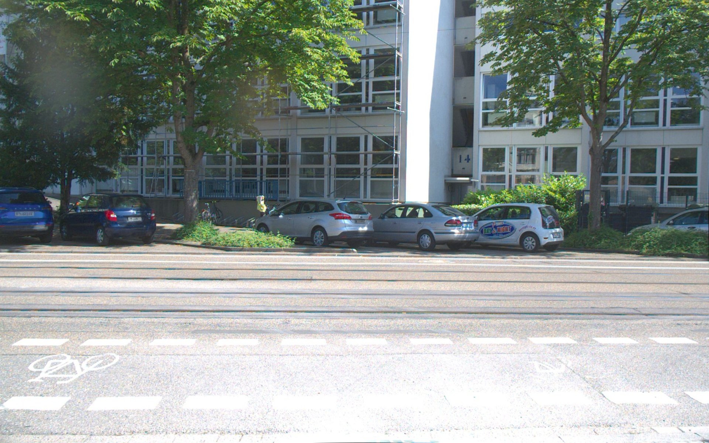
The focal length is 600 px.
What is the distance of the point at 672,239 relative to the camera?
59.4ft

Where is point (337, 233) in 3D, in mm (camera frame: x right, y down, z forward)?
(-686, 439, 17693)

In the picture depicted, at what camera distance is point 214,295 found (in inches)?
360

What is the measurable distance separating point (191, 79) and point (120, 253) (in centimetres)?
618

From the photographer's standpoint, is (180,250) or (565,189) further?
(565,189)

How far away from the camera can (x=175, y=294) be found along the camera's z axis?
9.33 metres

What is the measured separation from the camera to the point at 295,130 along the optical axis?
92.7 ft

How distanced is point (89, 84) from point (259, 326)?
48.3ft

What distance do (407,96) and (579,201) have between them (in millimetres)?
8400

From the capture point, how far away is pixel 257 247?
54.7 ft

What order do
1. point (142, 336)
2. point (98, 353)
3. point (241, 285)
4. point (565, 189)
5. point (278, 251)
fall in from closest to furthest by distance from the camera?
point (98, 353) → point (142, 336) → point (241, 285) → point (278, 251) → point (565, 189)

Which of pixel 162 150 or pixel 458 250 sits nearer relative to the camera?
pixel 458 250

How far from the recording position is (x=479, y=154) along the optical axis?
3206cm

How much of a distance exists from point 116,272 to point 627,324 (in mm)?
9169

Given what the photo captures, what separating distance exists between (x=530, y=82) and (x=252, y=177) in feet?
48.4

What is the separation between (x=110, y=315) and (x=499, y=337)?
16.0 ft

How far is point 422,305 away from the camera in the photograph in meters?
8.65

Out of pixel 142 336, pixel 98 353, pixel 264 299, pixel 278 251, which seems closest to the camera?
pixel 98 353

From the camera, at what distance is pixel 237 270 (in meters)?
12.3

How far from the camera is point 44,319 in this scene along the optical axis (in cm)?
728

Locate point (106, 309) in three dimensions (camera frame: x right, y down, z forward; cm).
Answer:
(-338, 116, 793)

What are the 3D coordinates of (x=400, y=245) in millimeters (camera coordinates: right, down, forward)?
(1369, 908, 20463)
